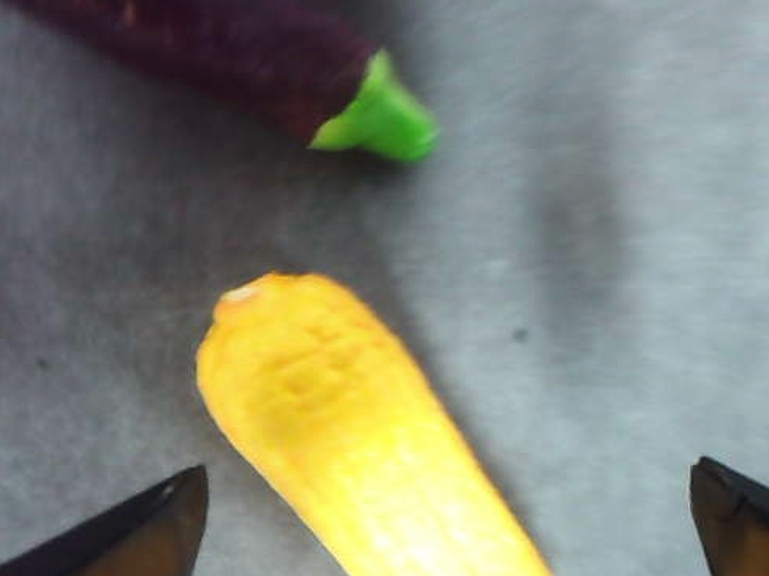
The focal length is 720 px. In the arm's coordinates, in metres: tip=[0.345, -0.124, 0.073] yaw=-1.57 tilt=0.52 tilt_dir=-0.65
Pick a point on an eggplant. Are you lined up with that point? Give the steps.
Eggplant: at (185, 29)
Spot straight below the gripper: (415, 469)
Gap right in the image ≈ -0.047 m
Gap up in the image ≈ 0.095 m
Image right, in the arm's axes = (cos(yaw), sin(yaw)) = (cos(-1.57), sin(-1.57)) = (0.001, -1.000)
Image up, in the arm's axes = (-sin(yaw), cos(yaw)) = (1.000, 0.001)
Move = gap right · image right + gap up · image up = -0.047 · (0.001, -1.000) + 0.095 · (1.000, 0.001) = (0.095, 0.047) m
New position = tip + move = (0.345, -0.124) + (0.095, 0.047) = (0.440, -0.077) m
Distance to move = √(0.095² + 0.047²) = 0.106 m
Lined up (within 0.02 m)? 0.106 ≥ 0.02, so no
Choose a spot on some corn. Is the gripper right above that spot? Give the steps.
Corn: at (386, 499)
Spot straight below the gripper: (415, 469)
Gap right in the image ≈ -0.006 m
Gap up in the image ≈ -0.006 m
Image right, in the arm's axes = (cos(yaw), sin(yaw)) = (cos(-1.57), sin(-1.57)) = (0.001, -1.000)
Image up, in the arm's axes = (-sin(yaw), cos(yaw)) = (1.000, 0.001)
Move = gap right · image right + gap up · image up = -0.006 · (0.001, -1.000) + (-0.006) · (1.000, 0.001) = (-0.006, 0.006) m
New position = tip + move = (0.345, -0.124) + (-0.006, 0.006) = (0.339, -0.118) m
Distance to move = √((-0.006)² + 0.006²) = 0.008 m
Lined up (within 0.02 m)? 0.008 < 0.02, so yes
